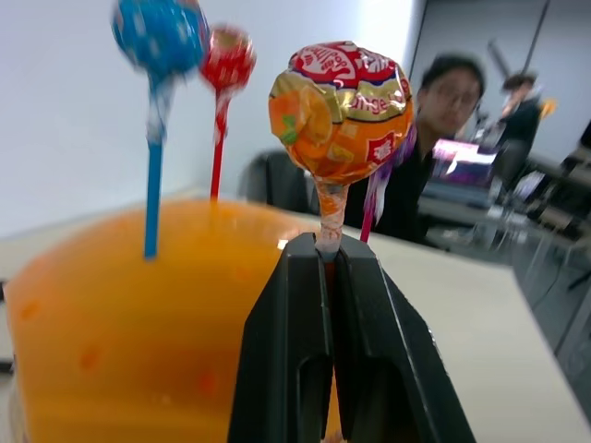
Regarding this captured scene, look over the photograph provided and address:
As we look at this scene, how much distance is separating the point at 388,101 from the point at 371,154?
1.4cm

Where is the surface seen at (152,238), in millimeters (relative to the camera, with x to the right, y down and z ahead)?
(-49, 6, 126)

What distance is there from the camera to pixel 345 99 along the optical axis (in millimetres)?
81

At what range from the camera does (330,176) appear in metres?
0.08

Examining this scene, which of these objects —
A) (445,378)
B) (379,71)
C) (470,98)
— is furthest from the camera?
(470,98)

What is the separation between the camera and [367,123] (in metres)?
0.08

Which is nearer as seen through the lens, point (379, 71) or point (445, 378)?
point (445, 378)

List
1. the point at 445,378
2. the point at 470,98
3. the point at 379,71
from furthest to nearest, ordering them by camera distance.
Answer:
the point at 470,98 → the point at 379,71 → the point at 445,378

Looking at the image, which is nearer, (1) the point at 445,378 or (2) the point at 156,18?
(1) the point at 445,378

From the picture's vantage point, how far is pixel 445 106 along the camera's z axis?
3.317 ft

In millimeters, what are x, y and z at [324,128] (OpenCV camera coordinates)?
(6, -21, 80)

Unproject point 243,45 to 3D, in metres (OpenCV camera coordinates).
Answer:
(-0.025, -0.087, 0.177)

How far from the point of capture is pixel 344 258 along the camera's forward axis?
8.0 cm

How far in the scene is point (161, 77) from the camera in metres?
0.11

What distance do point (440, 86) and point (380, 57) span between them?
1.04 meters

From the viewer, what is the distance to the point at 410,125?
8.8cm

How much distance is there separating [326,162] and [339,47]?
32 millimetres

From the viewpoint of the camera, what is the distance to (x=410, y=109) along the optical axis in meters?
0.09

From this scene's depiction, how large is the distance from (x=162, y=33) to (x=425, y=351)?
10.7 cm

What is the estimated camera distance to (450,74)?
0.98m

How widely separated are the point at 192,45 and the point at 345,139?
6.1 centimetres

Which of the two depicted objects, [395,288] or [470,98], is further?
[470,98]
